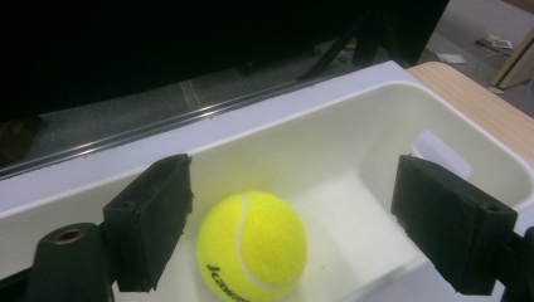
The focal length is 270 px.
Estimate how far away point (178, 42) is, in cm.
98.8
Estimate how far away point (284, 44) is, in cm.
119.8
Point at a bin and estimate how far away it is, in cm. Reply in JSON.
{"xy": [352, 126], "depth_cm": 18.8}
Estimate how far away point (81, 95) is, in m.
0.993
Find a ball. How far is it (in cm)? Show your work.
Location: (252, 246)
Edge pixels: (197, 246), (306, 246)
Size in the image = 306 − 197 = 109 px
True size ≈ 6.4 cm
Depth = focal length × true size / size in the image = 270 × 6.4 / 109 = 15.9 cm
